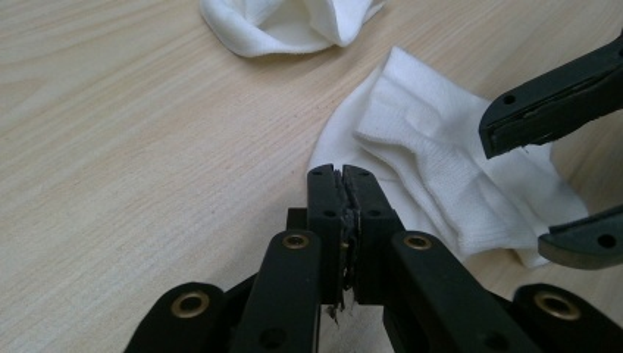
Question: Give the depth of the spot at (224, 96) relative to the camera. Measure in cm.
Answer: 14.4 centimeters

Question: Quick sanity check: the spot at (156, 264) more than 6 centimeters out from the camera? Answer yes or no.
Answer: yes

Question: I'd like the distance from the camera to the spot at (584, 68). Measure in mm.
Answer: 97 millimeters

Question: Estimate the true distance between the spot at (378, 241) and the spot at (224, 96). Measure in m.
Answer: 0.103 meters

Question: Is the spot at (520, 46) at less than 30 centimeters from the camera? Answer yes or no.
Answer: yes

